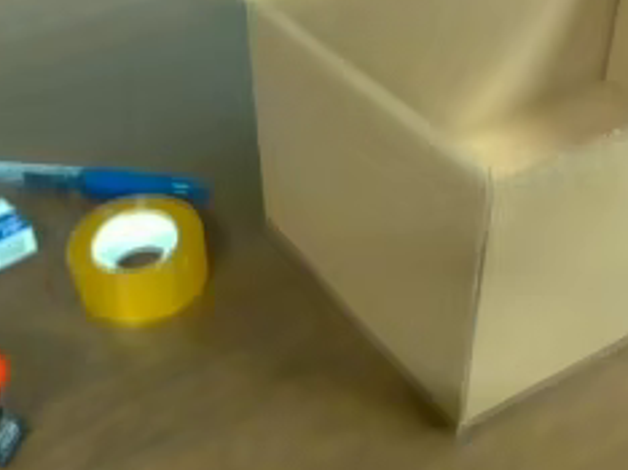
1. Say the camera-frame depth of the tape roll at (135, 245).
approx. 13.4 inches
